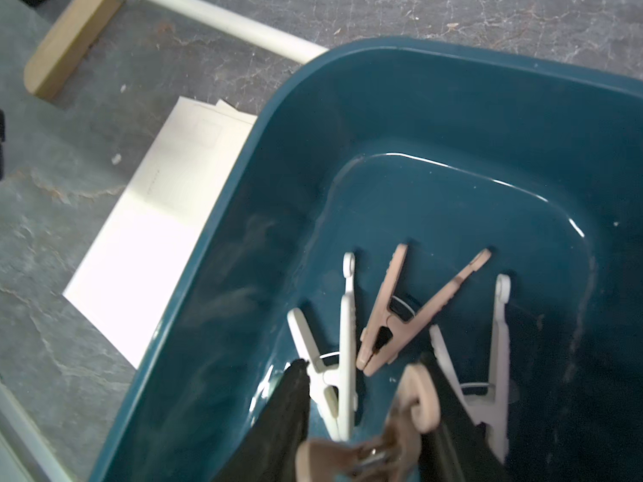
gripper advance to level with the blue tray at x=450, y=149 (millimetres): 93
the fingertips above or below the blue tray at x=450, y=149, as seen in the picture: below
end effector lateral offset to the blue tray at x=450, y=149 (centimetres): right: 4.8
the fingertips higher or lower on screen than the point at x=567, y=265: lower
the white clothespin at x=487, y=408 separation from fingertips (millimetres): 64
